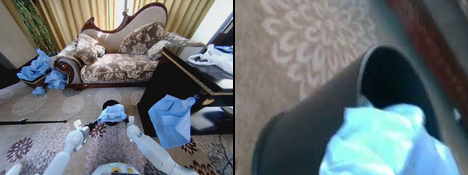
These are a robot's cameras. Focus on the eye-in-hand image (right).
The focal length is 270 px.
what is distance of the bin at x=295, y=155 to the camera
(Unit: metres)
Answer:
Looking through the camera, the bin at x=295, y=155 is about 0.381 metres away.
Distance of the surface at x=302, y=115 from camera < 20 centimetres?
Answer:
No.
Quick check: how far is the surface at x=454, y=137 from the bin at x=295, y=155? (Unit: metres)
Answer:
As the crow flies, the surface at x=454, y=137 to the bin at x=295, y=155 is 0.891 metres.
